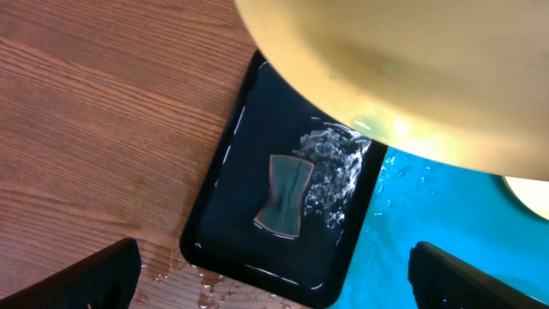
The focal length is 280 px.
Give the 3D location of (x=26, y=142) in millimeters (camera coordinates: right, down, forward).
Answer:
(-309, -15, 341)

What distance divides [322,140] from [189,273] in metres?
0.23

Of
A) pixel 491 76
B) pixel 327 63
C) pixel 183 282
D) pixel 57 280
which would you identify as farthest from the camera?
pixel 183 282

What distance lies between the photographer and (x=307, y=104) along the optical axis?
1.190ft

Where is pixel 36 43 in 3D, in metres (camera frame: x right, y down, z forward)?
(-0.309, -0.144, 0.356)

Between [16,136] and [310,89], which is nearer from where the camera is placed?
[310,89]

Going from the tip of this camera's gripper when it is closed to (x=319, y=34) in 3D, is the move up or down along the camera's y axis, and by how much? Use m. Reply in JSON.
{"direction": "up", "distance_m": 0.088}

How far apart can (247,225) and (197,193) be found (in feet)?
0.24

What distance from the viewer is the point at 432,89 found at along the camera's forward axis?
12.7 centimetres

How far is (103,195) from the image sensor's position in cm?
34.0

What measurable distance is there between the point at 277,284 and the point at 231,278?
5.7cm

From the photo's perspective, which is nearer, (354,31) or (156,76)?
(354,31)

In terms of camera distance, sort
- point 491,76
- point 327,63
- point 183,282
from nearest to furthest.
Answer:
1. point 491,76
2. point 327,63
3. point 183,282

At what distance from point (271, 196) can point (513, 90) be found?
0.879 feet

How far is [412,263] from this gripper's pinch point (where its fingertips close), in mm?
48

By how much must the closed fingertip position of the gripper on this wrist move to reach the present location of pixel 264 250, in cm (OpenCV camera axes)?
(-1.3, 8.3, 24.5)

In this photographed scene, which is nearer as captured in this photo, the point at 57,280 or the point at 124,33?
the point at 57,280

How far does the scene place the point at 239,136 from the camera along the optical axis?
0.35 metres

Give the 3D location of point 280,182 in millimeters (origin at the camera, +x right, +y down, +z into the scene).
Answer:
(5, 34, 349)

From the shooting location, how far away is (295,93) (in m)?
0.36

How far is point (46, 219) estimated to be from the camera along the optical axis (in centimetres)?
33.3

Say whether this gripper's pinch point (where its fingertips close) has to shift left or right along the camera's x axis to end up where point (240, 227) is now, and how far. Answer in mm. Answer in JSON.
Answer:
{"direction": "left", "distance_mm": 42}

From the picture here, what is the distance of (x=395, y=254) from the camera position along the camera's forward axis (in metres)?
0.35

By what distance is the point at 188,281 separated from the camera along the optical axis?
1.097 feet

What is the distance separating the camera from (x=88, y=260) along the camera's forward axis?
74 mm

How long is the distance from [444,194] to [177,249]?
1.137 feet

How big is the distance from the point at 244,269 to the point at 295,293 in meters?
0.07
